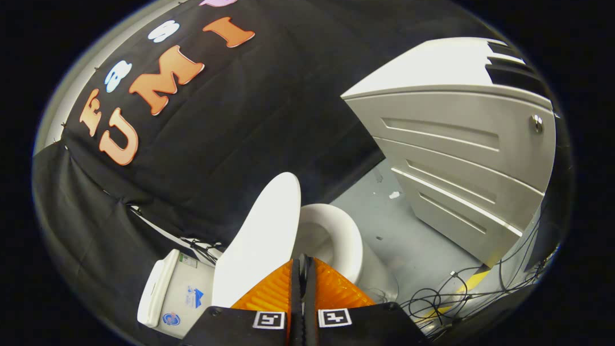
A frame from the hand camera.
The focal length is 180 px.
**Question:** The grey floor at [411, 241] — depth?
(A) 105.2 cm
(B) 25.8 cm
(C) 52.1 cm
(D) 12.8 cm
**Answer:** (C) 52.1 cm

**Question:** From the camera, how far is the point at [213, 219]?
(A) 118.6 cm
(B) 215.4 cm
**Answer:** (A) 118.6 cm

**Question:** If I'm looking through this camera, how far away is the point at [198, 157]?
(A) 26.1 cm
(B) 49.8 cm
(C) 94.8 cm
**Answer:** (C) 94.8 cm

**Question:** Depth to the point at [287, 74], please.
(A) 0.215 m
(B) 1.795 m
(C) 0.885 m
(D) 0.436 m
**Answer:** (C) 0.885 m

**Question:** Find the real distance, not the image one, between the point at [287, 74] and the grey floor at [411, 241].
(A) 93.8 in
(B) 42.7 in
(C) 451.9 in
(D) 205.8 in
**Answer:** (B) 42.7 in

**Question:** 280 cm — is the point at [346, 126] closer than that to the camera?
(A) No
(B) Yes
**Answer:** (B) Yes

